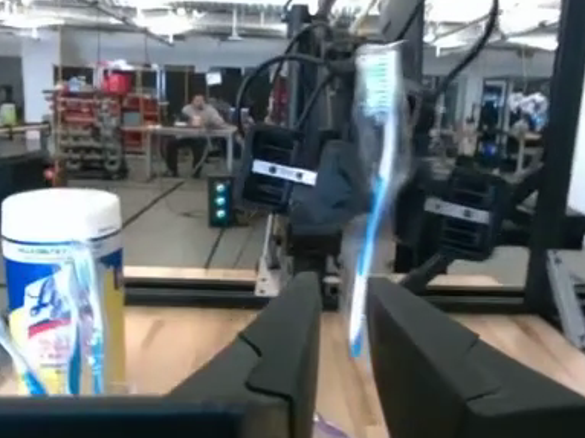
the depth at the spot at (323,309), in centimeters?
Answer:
76.0
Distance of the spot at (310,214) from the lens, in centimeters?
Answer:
34.3
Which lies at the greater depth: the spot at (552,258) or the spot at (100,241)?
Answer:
spot at (552,258)
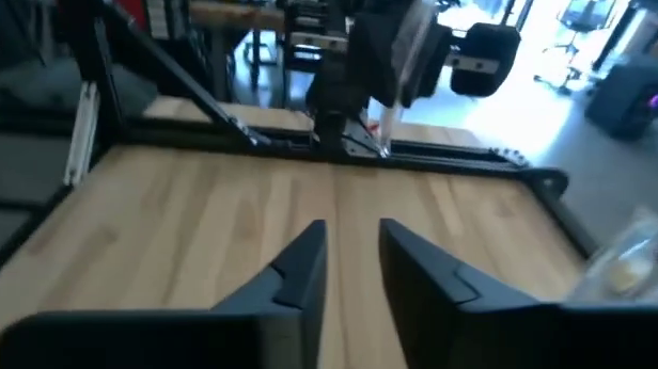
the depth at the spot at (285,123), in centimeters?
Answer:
67.4
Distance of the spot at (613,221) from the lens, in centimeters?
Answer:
195.0
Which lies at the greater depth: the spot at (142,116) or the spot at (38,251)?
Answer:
spot at (142,116)
